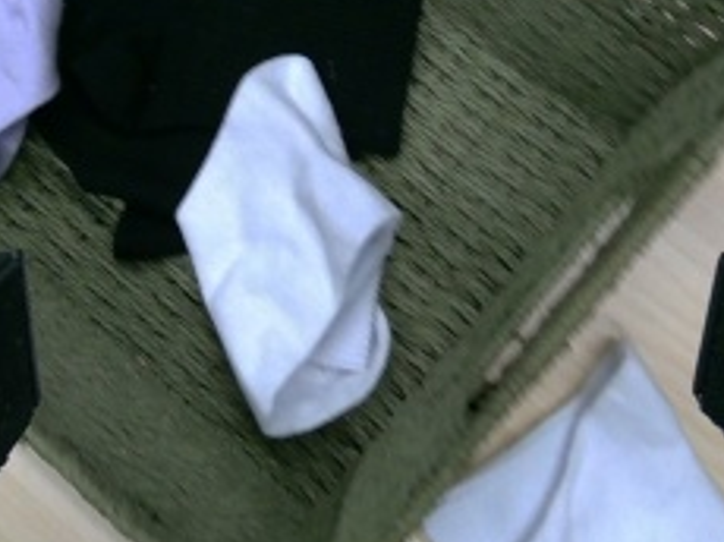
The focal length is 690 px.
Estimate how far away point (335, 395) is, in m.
0.266
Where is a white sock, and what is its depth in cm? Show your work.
Position in the image: (288, 225)
Edge pixels: (233, 97), (360, 395)
Apparent span = sqrt((360 - 233)^2 + (395 - 97)^2) = 324 px
Actual span: about 13.0 cm
Distance = focal length * actual span / apparent span = 690 * 13.0 / 324 = 27.7 cm
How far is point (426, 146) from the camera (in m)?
0.301
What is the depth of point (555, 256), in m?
0.235
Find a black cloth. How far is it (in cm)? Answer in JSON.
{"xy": [177, 17], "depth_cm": 30.0}
